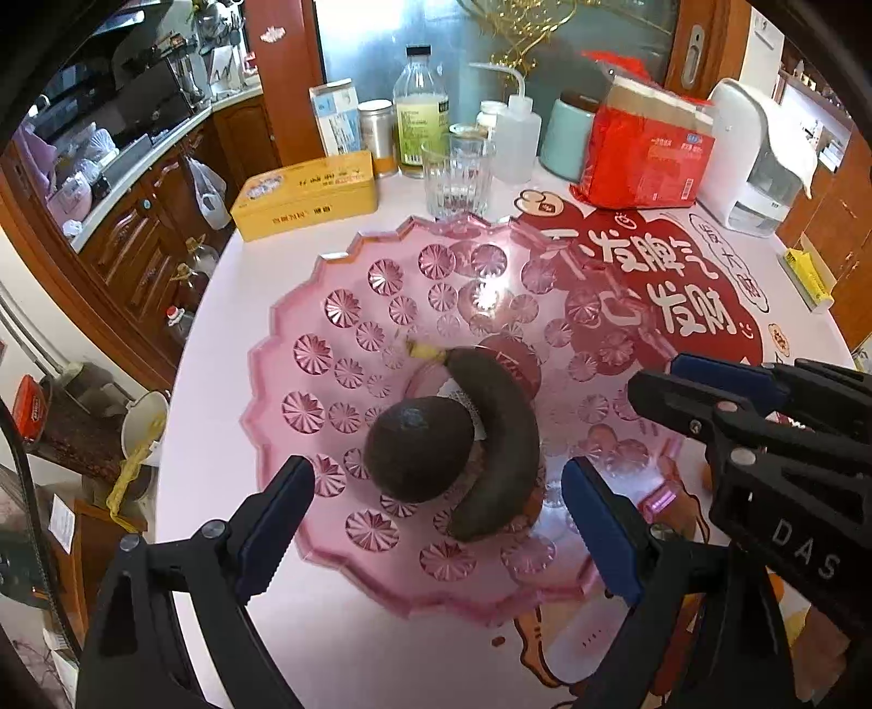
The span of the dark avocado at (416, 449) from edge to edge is 5.5 centimeters.
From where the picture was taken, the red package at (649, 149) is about 30.0 centimeters away.
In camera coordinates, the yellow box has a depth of 33.3 centimeters.
